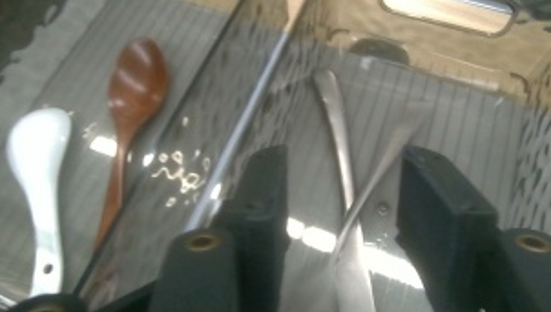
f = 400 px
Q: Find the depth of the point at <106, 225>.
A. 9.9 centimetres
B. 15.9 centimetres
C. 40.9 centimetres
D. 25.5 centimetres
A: D
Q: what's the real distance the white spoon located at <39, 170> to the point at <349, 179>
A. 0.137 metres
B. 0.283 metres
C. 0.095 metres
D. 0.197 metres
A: D
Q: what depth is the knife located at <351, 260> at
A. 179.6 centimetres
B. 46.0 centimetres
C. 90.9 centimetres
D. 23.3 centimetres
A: D
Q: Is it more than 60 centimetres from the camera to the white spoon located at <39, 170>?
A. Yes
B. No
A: B
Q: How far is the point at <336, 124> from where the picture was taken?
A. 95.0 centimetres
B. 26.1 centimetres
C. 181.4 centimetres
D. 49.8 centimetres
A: B
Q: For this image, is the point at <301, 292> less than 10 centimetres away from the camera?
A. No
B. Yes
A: A
